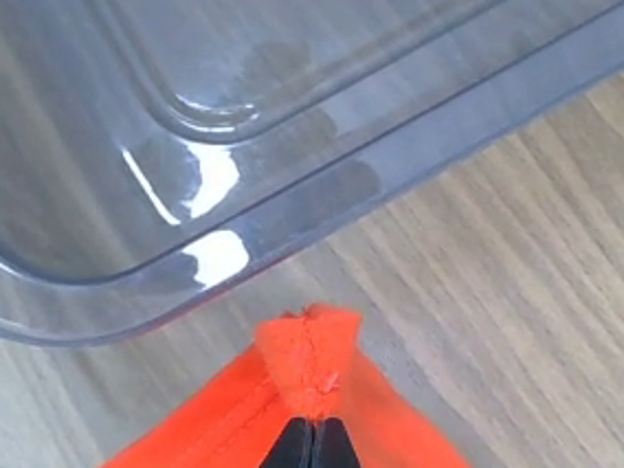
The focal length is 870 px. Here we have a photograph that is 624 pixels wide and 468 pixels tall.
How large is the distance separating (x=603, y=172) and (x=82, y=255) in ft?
0.541

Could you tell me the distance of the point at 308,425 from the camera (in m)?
0.142

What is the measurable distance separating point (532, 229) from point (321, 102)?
0.078 metres

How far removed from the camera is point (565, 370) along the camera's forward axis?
258 millimetres

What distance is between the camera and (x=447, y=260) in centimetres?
26.8

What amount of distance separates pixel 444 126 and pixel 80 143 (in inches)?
5.51

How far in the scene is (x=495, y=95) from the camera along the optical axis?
0.615 feet

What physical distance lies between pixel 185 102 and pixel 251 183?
1.36 inches

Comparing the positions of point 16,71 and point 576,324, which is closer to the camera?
point 576,324

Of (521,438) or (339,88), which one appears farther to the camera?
(339,88)

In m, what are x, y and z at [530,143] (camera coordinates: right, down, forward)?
(0.069, -0.028, 0.276)

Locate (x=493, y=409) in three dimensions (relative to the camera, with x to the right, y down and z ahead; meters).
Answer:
(0.055, 0.053, 0.256)

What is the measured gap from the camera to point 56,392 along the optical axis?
0.867 ft

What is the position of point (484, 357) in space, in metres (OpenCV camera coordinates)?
(0.052, 0.037, 0.260)

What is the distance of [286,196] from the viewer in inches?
7.29

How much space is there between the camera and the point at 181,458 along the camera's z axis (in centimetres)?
25.8

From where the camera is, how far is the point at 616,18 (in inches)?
7.54

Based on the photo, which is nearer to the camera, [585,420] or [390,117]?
[585,420]

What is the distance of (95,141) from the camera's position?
11.12 inches

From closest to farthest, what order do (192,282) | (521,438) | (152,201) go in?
(192,282) → (521,438) → (152,201)

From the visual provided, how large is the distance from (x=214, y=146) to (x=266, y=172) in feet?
0.062

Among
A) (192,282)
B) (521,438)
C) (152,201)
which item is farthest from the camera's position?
(152,201)
